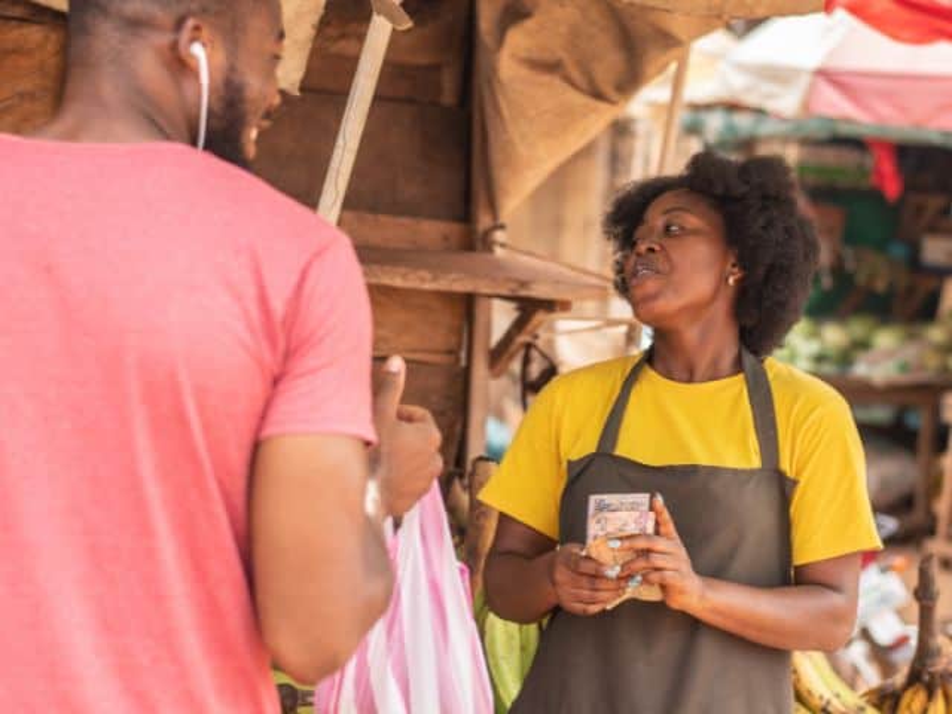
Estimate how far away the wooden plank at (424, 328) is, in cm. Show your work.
Edge pixels: (373, 322), (466, 322)
Physical size ≈ 28.6 cm
Size in the image = 466 - 373 = 93 px
Focal length ≈ 1270 px
Distance from the camera = focal length · physical size / size in the image = 1270 · 28.6 / 93 = 390.6 cm
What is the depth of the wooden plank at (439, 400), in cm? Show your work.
Edge pixels: (452, 364), (444, 470)
Physical size ≈ 33.1 cm
Size in the image = √((452 - 444)² + (470 - 364)²) = 106 px
Distance from the camera = focal length · physical size / size in the image = 1270 · 33.1 / 106 = 396.6 cm
